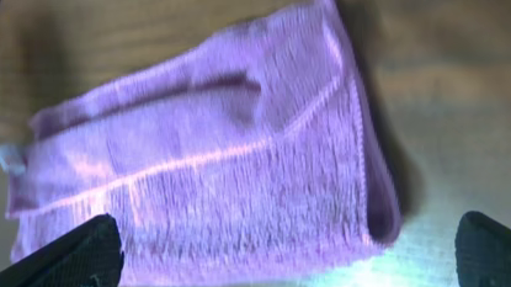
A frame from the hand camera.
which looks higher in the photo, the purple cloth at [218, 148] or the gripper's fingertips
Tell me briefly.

In the photo, the purple cloth at [218, 148] appears higher than the gripper's fingertips.

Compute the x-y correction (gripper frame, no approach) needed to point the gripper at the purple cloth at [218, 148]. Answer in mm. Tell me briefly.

Shift 33 mm to the left and 35 mm down.

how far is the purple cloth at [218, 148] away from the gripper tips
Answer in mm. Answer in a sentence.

The Euclidean distance from the gripper fingertips to the purple cloth at [218, 148] is 112 mm.

